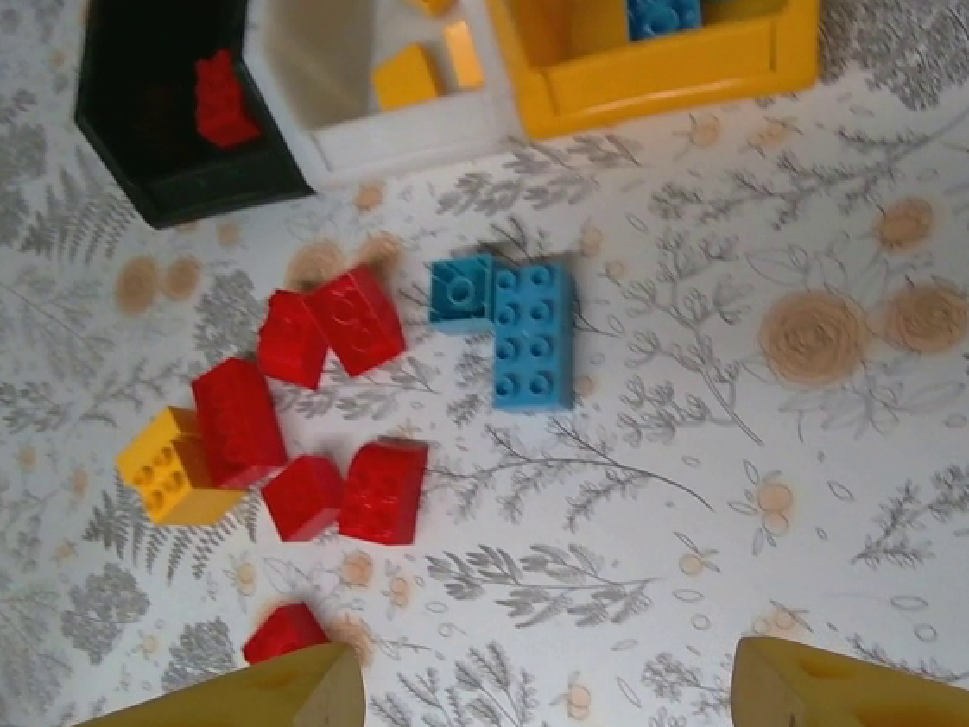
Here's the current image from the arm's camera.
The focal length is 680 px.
### The direction from the blue brick at pixel 536,294 to the small red plastic brick at pixel 289,631 in the image: down or up?
(1) up
(2) down
2

### Someone wants to drag the blue brick at pixel 536,294 to the small red plastic brick at pixel 289,631. Do they drag it right or left in the picture?
(1) left
(2) right
1

